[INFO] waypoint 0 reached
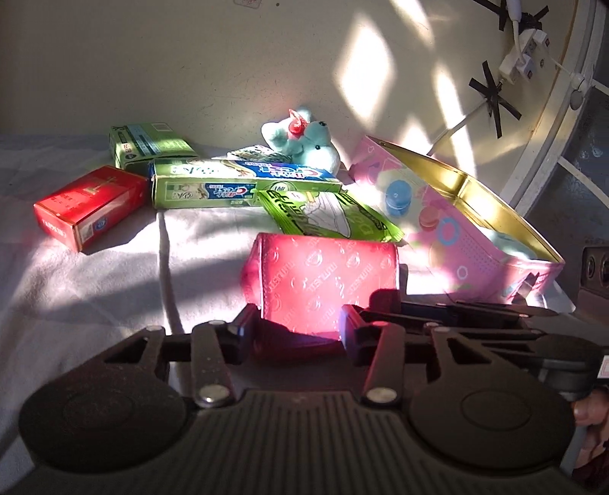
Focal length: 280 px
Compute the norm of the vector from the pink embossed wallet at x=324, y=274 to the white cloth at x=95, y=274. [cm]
14.3 cm
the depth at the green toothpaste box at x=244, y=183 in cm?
24.6 cm
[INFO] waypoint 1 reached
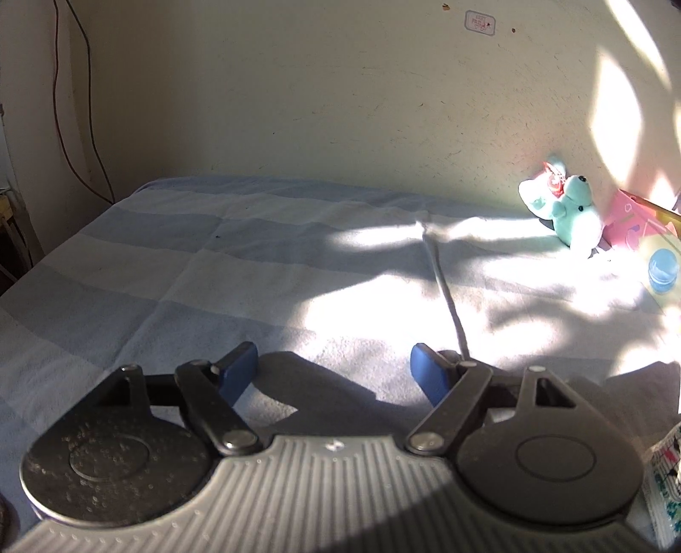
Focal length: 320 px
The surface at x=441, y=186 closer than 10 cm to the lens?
no
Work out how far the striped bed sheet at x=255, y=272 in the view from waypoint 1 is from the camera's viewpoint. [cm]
21.8 cm
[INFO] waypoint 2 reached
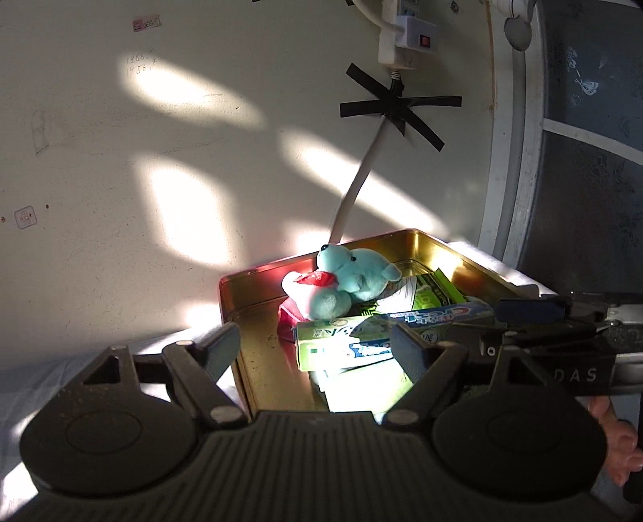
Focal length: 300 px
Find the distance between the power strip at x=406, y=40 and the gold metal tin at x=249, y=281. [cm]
35.1 cm
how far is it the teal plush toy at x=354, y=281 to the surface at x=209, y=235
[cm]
18.1 cm
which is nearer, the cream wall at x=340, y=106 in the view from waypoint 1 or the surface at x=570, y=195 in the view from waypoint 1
the surface at x=570, y=195 in the view from waypoint 1
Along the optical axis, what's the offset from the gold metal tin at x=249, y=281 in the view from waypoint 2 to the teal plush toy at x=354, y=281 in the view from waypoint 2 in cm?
-10.1 cm
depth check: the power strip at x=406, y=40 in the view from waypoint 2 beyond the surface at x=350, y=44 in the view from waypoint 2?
no
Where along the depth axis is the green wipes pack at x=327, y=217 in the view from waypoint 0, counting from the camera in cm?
24.5 cm
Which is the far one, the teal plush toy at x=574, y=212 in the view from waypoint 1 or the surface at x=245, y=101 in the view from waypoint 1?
the surface at x=245, y=101 in the view from waypoint 1
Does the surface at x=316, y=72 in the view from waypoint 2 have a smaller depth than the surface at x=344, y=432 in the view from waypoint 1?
no
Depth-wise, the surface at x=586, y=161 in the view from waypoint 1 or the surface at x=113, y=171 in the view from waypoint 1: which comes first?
the surface at x=586, y=161 in the view from waypoint 1
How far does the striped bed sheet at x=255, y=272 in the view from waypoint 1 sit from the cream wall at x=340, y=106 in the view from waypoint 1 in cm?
21.3 cm
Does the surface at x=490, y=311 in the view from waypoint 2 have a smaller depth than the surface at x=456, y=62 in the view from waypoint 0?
yes
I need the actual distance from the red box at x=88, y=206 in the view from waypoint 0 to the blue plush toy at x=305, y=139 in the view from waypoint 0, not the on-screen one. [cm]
25.3 cm
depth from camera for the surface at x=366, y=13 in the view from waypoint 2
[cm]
22.6 cm
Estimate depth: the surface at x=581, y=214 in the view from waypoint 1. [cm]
24.4 cm
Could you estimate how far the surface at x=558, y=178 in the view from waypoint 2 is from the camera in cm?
40.4 cm
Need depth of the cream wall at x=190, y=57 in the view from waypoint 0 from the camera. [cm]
28.1 cm
